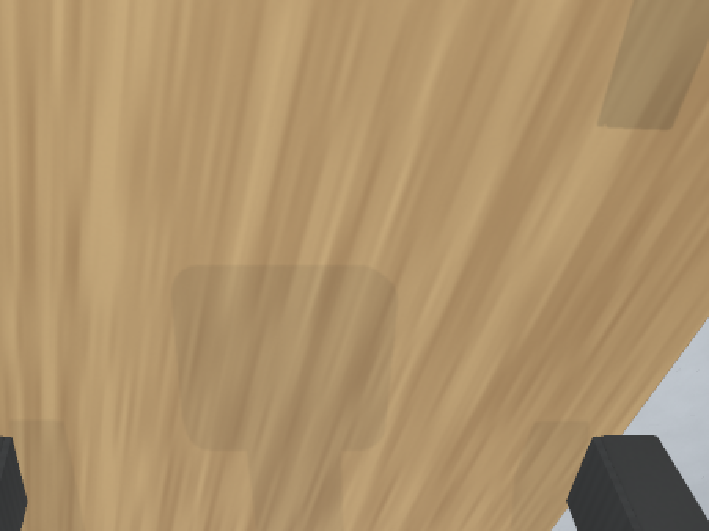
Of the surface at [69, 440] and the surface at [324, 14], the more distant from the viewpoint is the surface at [69, 440].
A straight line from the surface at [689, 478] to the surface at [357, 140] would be 1.260m long.
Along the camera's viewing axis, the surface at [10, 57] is 0.112m out.
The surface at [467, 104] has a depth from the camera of 0.125m.
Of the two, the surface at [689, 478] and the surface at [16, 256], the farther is the surface at [689, 478].
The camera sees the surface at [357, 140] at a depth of 0.127m.
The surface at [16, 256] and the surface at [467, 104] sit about 0.076m from each other.
